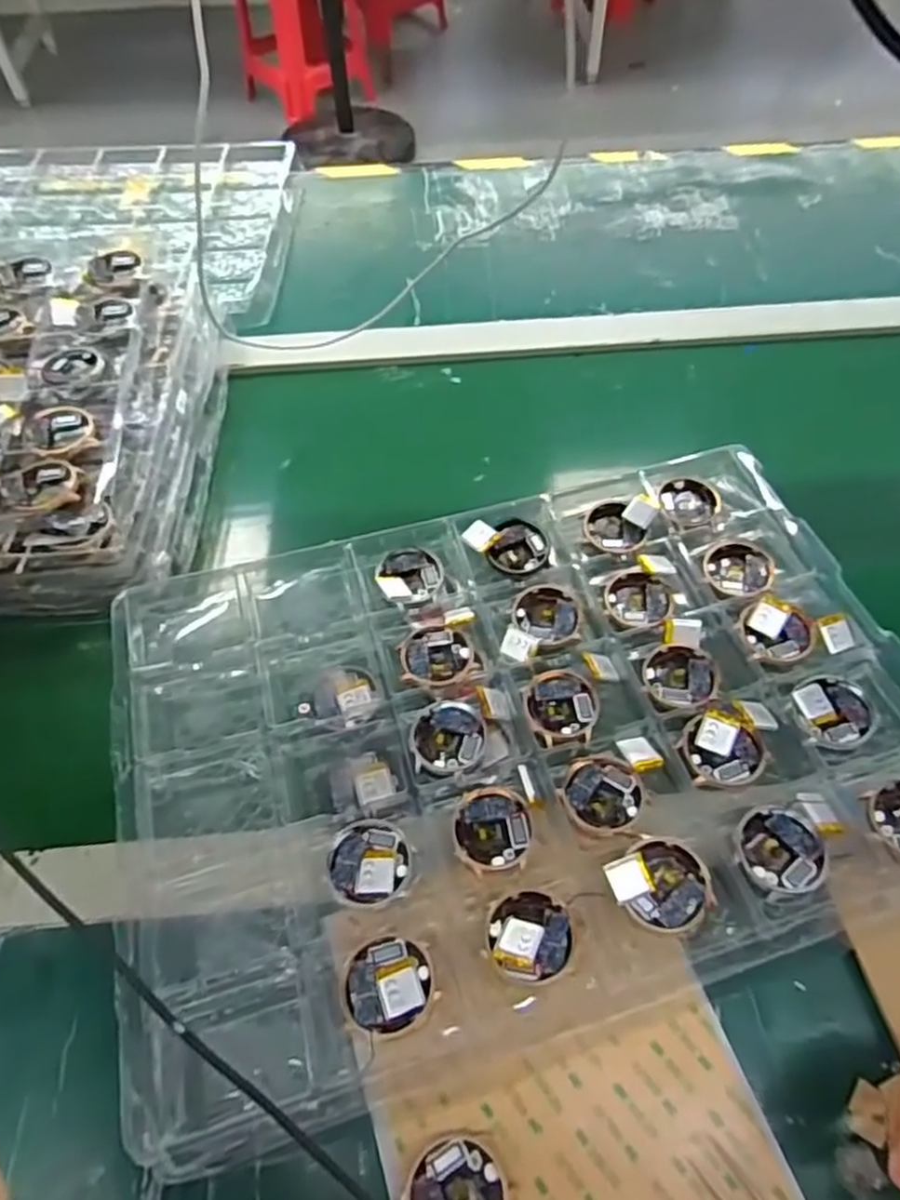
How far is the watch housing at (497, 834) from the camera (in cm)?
38.0
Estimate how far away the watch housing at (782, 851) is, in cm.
36.8
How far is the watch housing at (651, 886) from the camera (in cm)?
35.7
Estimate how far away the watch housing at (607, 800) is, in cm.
38.9
